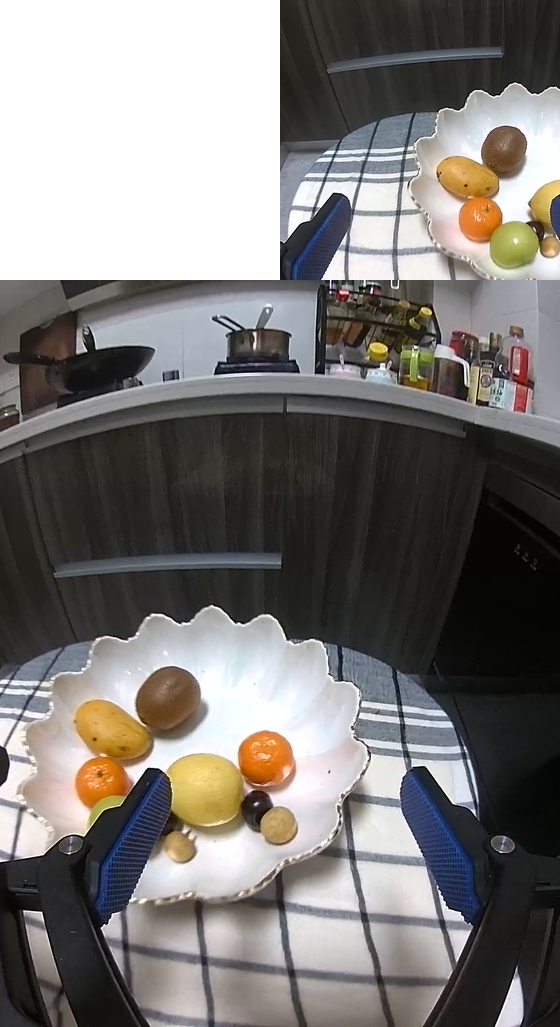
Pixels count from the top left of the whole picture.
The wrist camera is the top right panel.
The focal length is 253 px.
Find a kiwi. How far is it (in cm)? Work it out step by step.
Location: (503, 149)
Edge pixels: (482, 145), (525, 156)
Size in the image = sqrt((525 - 482)^2 + (156 - 145)^2) = 44 px
Actual size ≈ 5.7 cm
Depth = focal length * actual size / size in the image = 253 * 5.7 / 44 = 32.8 cm
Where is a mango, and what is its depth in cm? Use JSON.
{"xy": [467, 177], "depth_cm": 28.4}
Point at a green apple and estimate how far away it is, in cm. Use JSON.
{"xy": [513, 244], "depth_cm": 21.2}
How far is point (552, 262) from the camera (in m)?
0.23
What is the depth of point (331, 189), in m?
0.33
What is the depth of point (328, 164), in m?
0.37
